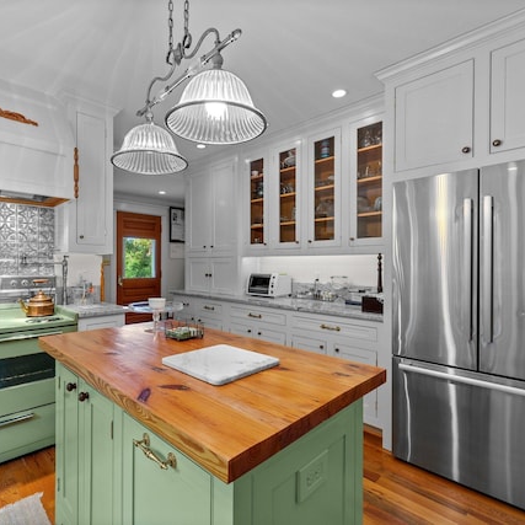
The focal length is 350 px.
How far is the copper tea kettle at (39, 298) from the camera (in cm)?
260.4
